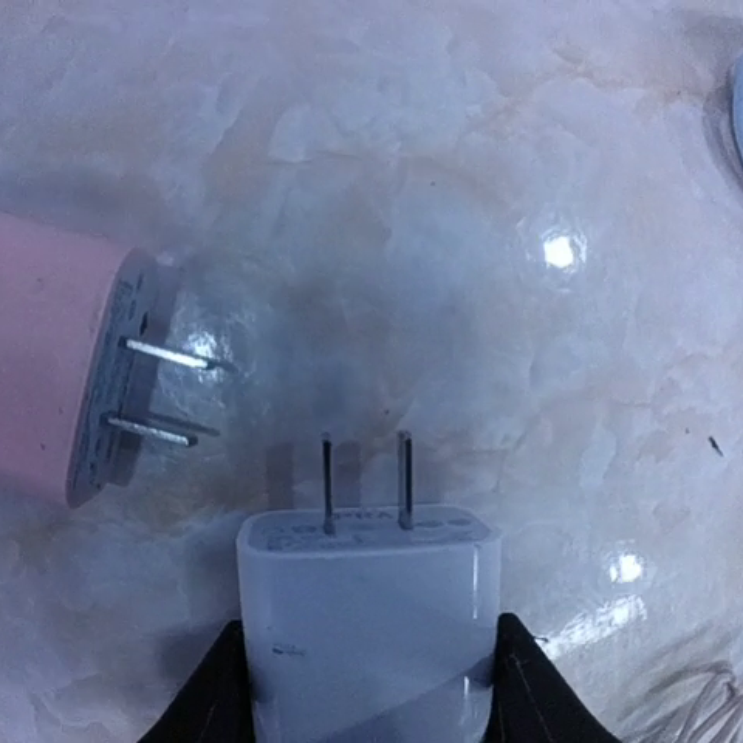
**Suppose the wrist-camera picture is spun 180 degrees. Of the white charger or the pink adapter, which ends up closer to the image's bottom?**
the pink adapter

**If the image were flipped only top to bottom, which side of the white charger would the pink adapter be on, left or right?**
left

**Turn the picture a quarter turn counterclockwise: would the pink adapter be below or above the white charger?**
below

